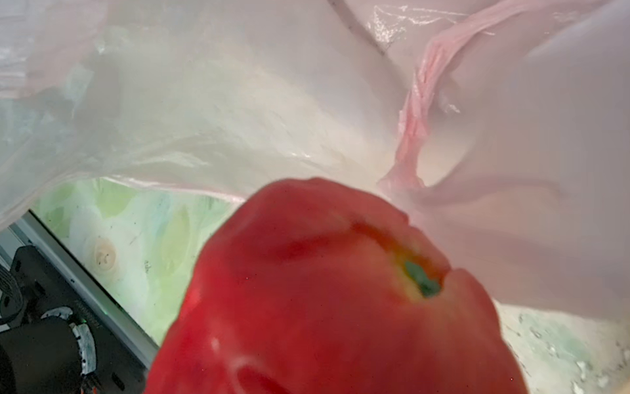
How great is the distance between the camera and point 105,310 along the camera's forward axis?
1.164 ft

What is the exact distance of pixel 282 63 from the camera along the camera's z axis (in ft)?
0.904

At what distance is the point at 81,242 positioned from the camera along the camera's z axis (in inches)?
14.70

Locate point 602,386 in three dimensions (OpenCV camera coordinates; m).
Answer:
(0.133, 0.080, 0.218)

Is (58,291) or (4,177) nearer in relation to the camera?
(4,177)

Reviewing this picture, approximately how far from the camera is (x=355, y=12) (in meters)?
0.251

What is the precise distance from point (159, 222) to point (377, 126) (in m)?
0.180

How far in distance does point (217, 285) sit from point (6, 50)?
0.334ft

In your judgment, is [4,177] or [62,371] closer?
[4,177]

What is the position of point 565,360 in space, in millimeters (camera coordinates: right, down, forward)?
(119, 71, 223)

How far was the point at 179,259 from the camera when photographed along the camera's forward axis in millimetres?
326

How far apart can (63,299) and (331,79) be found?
275mm

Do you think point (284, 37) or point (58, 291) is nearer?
point (284, 37)

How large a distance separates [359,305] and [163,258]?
0.289 meters

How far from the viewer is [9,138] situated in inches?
6.29

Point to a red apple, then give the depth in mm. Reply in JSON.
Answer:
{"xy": [332, 357], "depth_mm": 67}

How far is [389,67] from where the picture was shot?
24.6 centimetres

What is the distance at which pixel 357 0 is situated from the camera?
0.250 m
